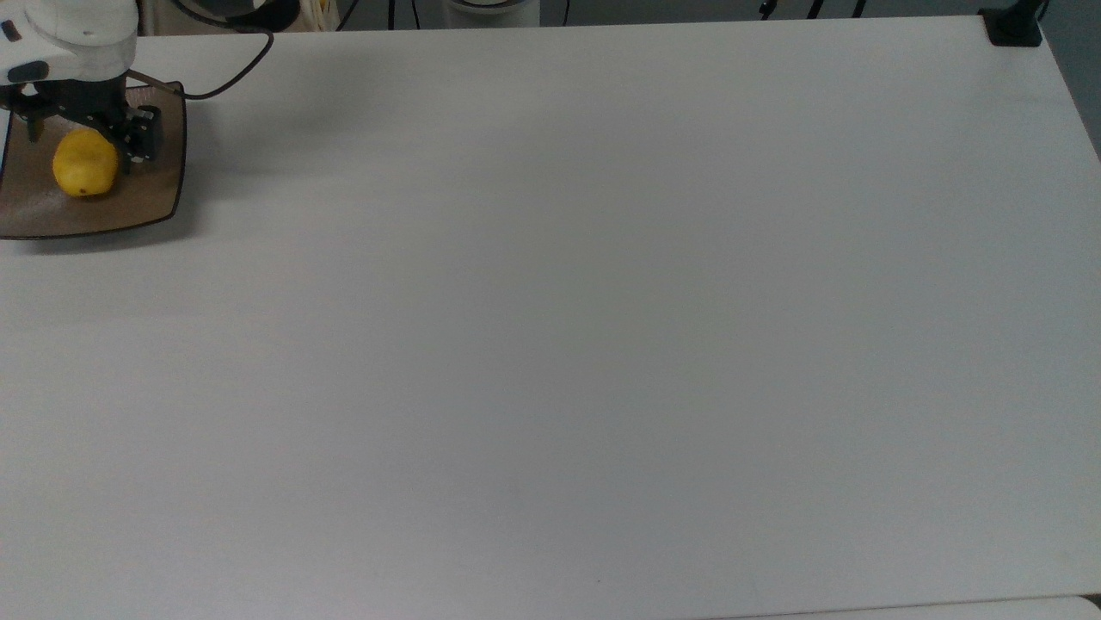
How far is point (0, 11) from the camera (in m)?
0.652
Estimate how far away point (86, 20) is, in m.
0.638
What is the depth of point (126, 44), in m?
0.688
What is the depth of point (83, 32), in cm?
64.8
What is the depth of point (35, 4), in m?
0.632
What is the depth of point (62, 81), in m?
0.702
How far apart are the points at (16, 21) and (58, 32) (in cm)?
4.3
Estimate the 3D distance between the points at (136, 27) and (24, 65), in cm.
9.6
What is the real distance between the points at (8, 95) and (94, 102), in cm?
10.8
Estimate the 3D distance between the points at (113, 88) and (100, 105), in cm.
2.2
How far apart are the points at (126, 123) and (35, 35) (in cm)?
16.1
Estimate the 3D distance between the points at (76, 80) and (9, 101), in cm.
12.2
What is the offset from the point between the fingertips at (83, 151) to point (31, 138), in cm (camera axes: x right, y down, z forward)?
-3.9, -0.8, -2.7
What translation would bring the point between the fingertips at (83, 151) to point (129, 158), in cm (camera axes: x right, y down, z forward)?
5.6, 1.0, -1.1
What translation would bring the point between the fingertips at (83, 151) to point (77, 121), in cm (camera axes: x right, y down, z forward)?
2.9, -1.8, -5.7
